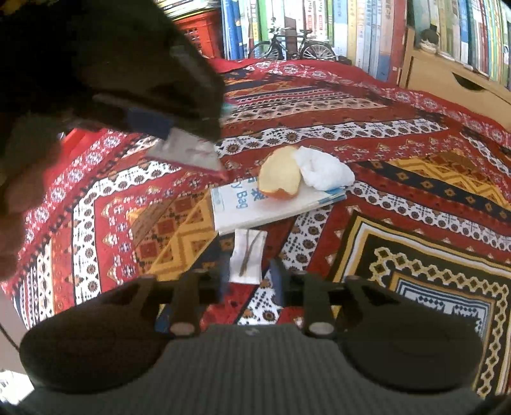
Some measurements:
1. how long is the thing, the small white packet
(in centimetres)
4.5 centimeters
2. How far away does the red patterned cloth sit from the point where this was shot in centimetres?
24.7 centimeters
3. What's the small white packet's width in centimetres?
2.4 centimeters
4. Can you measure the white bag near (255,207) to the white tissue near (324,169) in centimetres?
7.2 centimeters
